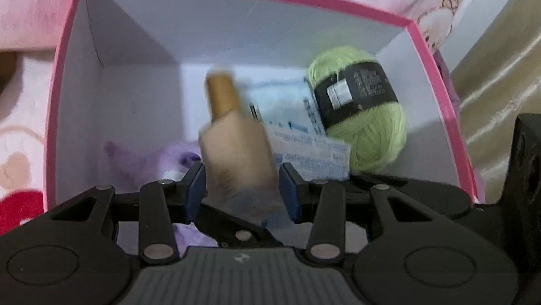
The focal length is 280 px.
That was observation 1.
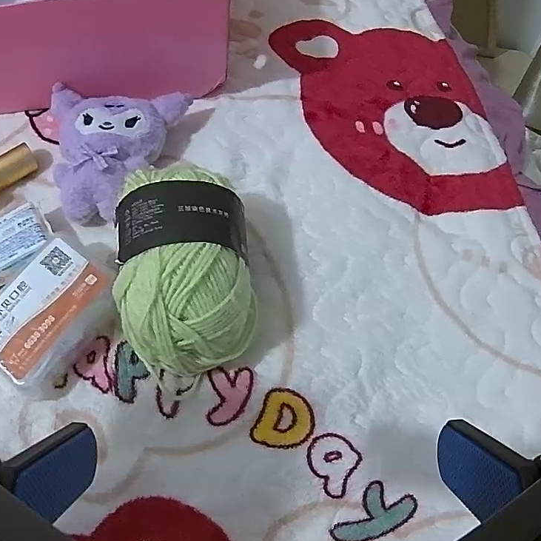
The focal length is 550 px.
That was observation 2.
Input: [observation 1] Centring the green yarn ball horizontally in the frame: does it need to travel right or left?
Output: Left.
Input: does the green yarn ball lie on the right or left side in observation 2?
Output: Left.
